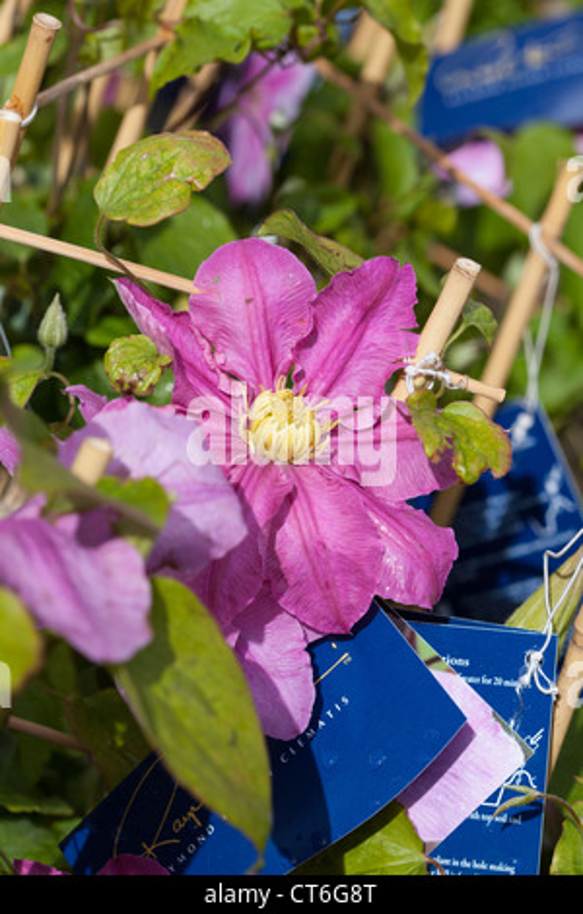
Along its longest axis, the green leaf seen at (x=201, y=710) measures 5.9 cm.
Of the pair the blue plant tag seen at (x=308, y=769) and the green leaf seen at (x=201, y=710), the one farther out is the blue plant tag.
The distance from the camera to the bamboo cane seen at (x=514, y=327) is 48.8 cm.
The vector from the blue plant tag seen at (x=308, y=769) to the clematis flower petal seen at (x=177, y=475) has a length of 9.3 cm.
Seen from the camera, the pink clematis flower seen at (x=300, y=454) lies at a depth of 38.8 cm.
